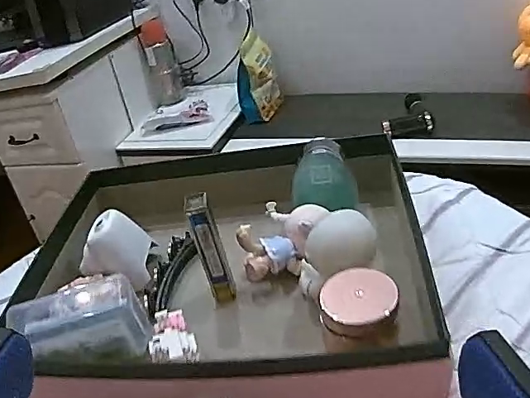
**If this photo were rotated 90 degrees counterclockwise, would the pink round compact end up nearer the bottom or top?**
Top

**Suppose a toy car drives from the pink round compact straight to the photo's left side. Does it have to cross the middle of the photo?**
Yes

